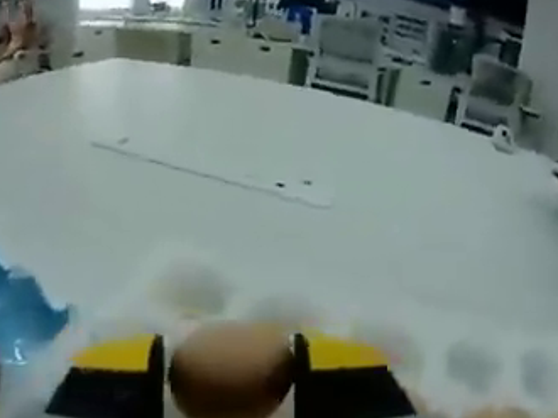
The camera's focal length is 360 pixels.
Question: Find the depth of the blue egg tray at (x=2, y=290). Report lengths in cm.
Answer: It's roughly 14.9 cm from the lens.

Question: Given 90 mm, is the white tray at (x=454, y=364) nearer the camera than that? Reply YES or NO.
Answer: NO

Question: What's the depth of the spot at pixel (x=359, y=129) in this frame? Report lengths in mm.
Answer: The spot at pixel (x=359, y=129) sits about 610 mm away.

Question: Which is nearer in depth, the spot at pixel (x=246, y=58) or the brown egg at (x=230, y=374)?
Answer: The brown egg at (x=230, y=374) is in front.

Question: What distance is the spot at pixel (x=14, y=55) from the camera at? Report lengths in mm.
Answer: Roughly 1514 mm.

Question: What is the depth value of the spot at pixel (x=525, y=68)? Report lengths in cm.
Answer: It's 267.4 cm away.

